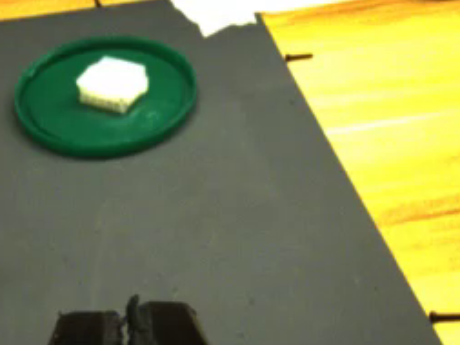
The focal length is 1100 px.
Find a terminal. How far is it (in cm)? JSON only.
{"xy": [111, 82], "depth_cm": 42.2}
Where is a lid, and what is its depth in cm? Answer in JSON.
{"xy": [164, 97], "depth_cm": 42.1}
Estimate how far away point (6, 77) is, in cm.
44.6
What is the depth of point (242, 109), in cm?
42.0
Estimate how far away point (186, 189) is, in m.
0.385
